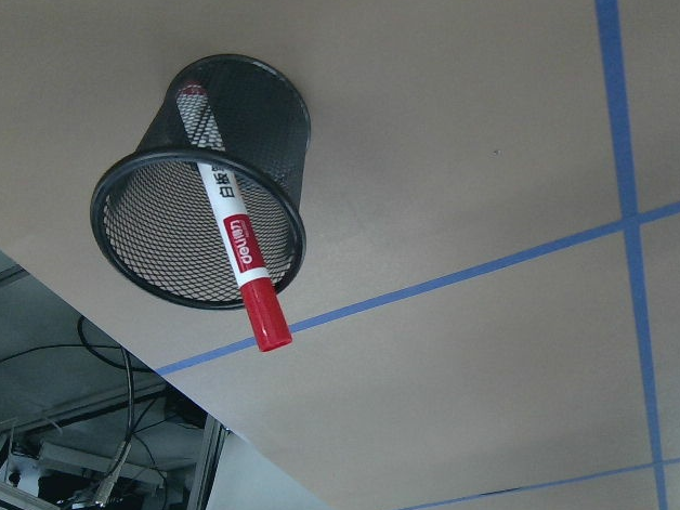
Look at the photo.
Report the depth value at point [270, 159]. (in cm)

About 21.4 cm

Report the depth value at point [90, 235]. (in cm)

About 35.2 cm

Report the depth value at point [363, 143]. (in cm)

About 29.8 cm

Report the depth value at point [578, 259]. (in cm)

About 36.0 cm

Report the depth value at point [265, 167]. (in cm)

About 20.8 cm

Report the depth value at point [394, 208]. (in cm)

About 33.1 cm

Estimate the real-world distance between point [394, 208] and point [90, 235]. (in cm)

About 21.3 cm

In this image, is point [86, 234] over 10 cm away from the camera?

Yes

